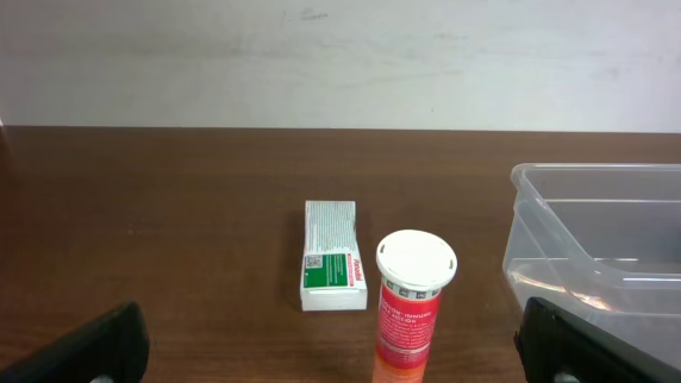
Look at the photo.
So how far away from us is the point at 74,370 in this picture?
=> 0.069m
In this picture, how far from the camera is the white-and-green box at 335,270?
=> 0.308m
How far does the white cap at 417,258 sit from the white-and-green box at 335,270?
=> 0.153m
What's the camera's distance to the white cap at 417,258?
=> 0.163m
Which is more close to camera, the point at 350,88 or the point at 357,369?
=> the point at 357,369
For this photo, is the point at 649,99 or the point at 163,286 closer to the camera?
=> the point at 163,286
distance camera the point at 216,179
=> 0.482m
